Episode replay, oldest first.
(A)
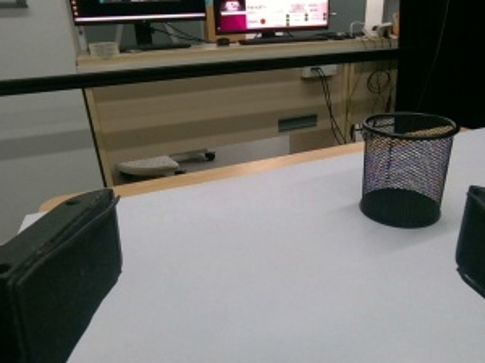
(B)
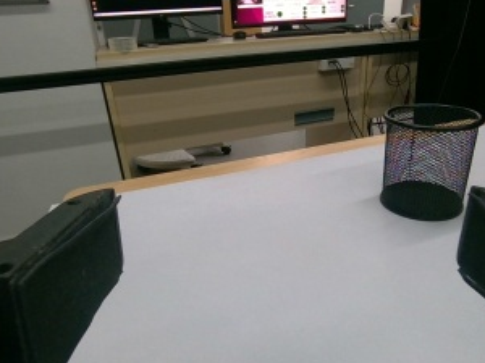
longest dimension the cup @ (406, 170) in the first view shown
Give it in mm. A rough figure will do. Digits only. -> 125
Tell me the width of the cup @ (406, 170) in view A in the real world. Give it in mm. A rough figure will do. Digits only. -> 77
